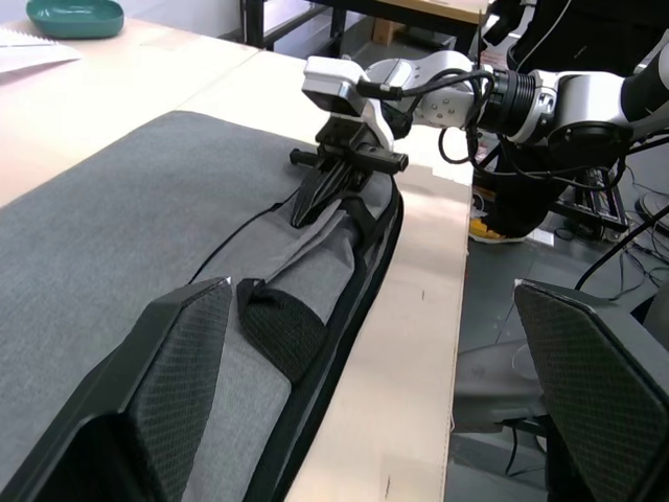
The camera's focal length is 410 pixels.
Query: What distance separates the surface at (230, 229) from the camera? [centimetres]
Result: 30.2 centimetres.
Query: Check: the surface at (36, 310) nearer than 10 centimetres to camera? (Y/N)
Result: N.
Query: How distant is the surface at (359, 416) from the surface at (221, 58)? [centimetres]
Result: 61.2 centimetres.
